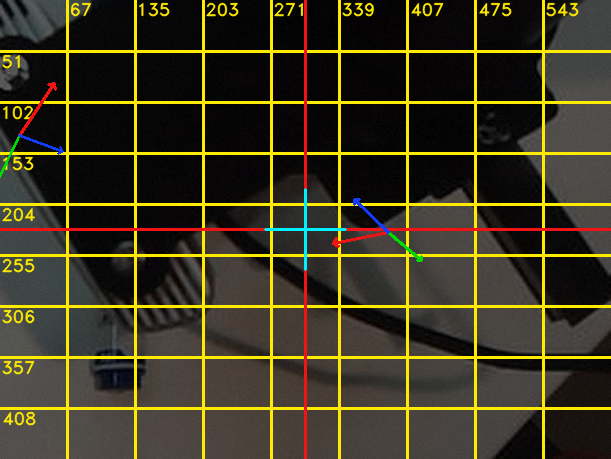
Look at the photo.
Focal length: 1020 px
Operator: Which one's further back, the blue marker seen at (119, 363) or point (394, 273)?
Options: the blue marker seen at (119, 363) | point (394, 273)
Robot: point (394, 273)
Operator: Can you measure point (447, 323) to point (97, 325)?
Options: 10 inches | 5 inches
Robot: 5 inches
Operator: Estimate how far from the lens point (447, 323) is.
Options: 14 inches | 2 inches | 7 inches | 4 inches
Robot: 14 inches
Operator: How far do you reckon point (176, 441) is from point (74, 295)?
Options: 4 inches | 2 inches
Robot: 2 inches
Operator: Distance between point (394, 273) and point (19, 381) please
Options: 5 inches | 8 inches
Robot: 5 inches
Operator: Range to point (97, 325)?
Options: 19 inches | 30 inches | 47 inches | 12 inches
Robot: 12 inches
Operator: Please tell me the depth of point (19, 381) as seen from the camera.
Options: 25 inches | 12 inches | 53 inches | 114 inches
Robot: 12 inches
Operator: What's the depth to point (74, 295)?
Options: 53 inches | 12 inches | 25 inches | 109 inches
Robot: 12 inches
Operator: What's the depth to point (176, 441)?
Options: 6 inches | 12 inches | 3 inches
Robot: 12 inches
